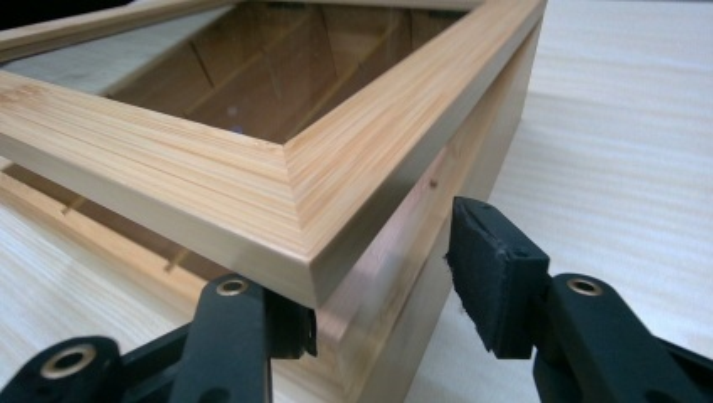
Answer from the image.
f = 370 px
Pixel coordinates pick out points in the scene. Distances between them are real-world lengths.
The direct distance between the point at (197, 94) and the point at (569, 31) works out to 13 in.
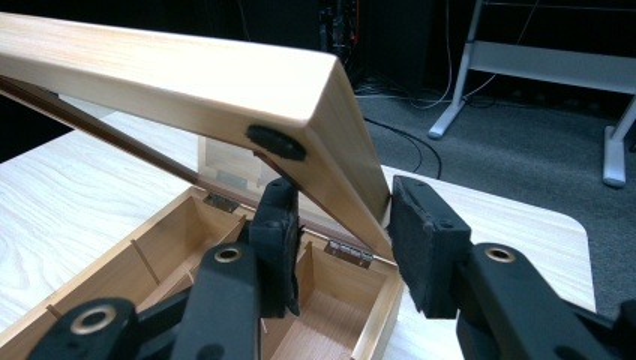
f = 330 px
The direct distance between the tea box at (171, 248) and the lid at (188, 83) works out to 12 in.
